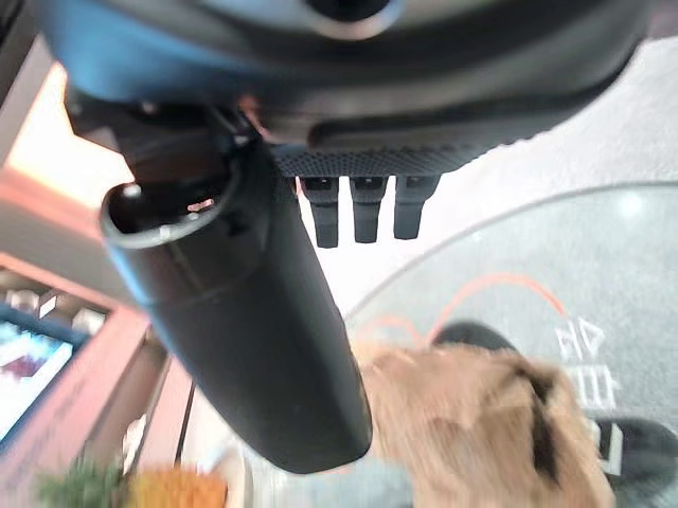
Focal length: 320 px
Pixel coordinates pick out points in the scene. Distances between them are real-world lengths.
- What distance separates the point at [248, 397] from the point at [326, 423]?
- Approximately 2.0 cm
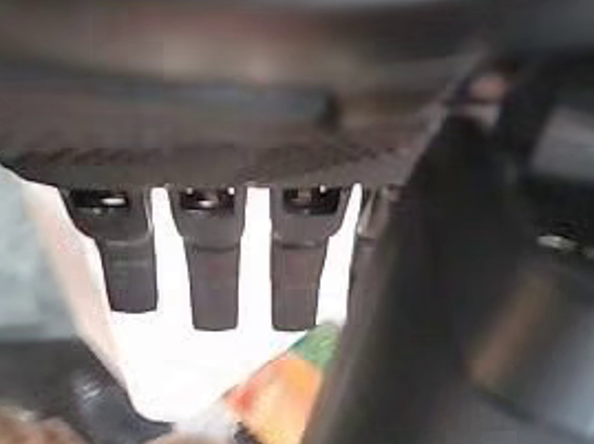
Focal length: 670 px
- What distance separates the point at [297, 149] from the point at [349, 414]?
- Approximately 3.0 cm
